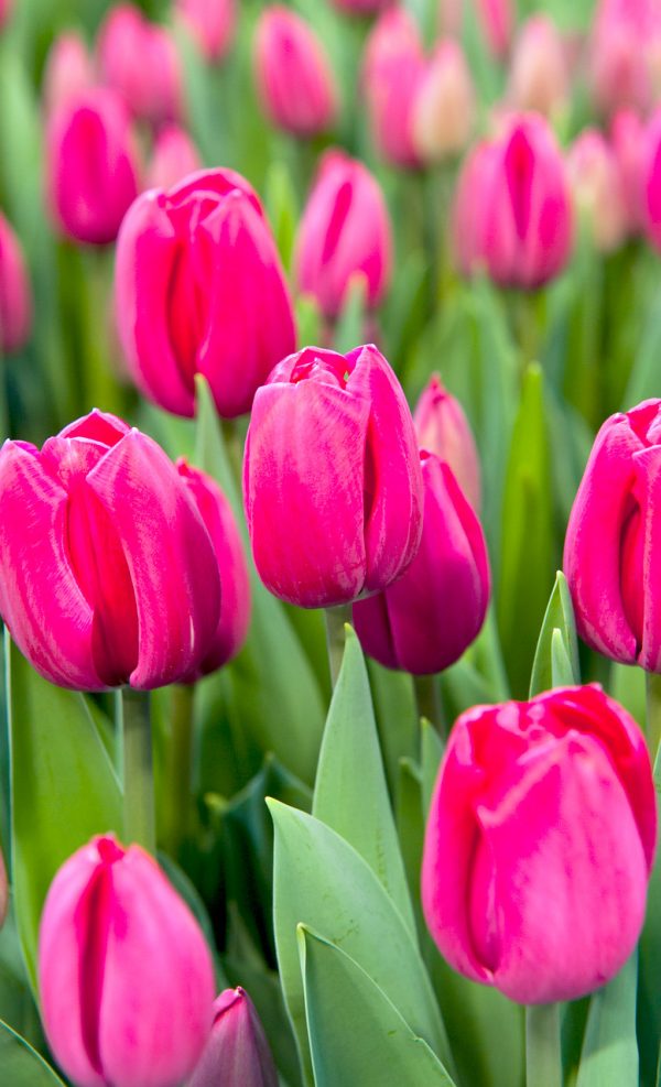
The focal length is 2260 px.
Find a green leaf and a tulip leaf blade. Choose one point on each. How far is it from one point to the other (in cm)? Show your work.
Green leaf: at (52, 786), depth ≈ 58.3 cm
Tulip leaf blade: at (358, 779), depth ≈ 54.2 cm
Difference across the image ≈ 7.9 cm
Depth difference = 58.3 - 54.2 = 4.1 cm
Total distance = sqrt(difference across the image^2 + depth difference^2) = sqrt(7.9^2 + 4.1^2) = 8.9 cm
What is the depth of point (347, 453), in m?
0.506
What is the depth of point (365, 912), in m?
0.520
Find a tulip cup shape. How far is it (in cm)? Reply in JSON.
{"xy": [332, 478], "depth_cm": 50.6}
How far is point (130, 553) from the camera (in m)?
0.504
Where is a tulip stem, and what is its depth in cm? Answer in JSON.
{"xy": [138, 769], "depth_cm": 54.5}
